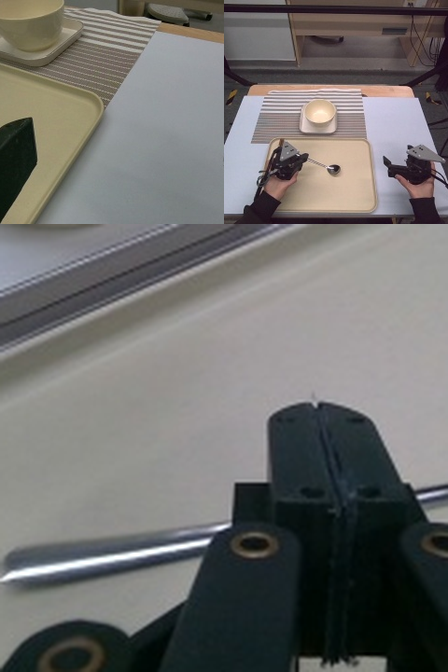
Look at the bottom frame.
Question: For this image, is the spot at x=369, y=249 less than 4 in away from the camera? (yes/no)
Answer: No.

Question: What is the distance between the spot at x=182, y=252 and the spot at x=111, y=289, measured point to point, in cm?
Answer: Approx. 3.3 cm.

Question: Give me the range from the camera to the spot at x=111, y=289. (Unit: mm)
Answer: Approx. 213 mm.

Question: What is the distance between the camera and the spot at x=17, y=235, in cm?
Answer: Approx. 22.9 cm.

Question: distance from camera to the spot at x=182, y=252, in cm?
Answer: Approx. 22.4 cm.

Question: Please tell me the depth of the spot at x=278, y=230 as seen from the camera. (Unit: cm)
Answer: Approx. 23.3 cm.

